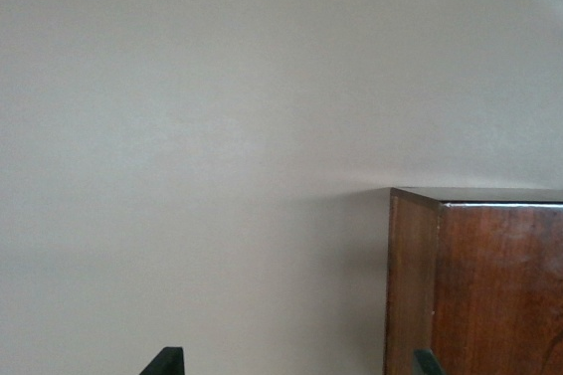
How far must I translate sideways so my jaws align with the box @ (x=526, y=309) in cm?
I'd say 22.1 cm right.

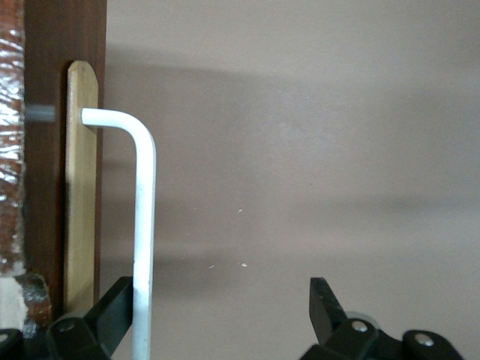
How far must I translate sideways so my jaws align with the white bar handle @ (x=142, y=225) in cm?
I'd say 3.4 cm left.

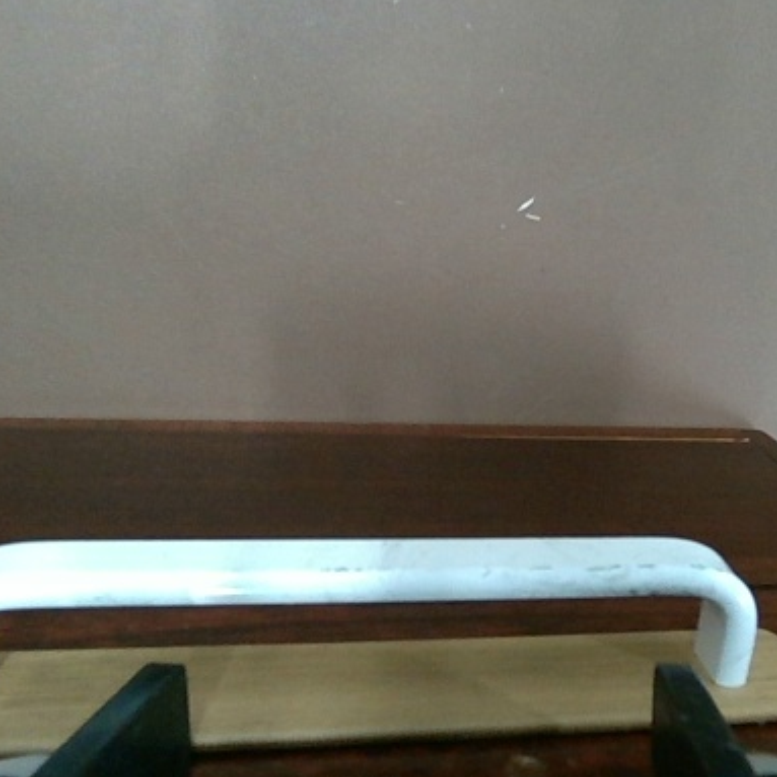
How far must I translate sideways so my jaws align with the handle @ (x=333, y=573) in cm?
I'd say 1.5 cm left.

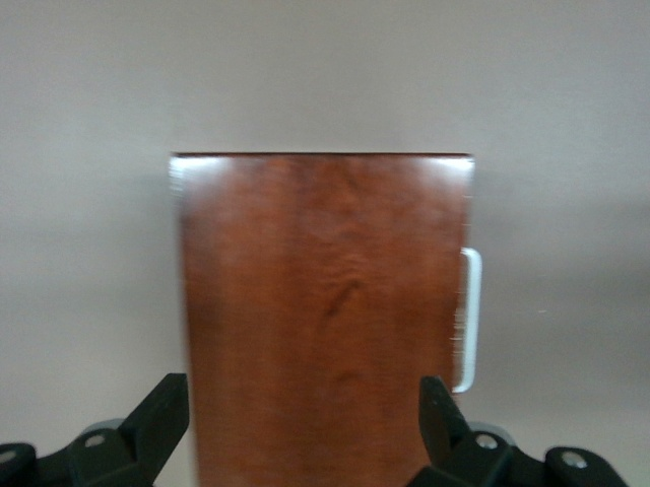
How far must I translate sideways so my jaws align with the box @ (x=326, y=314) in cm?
I'd say 0.8 cm right.

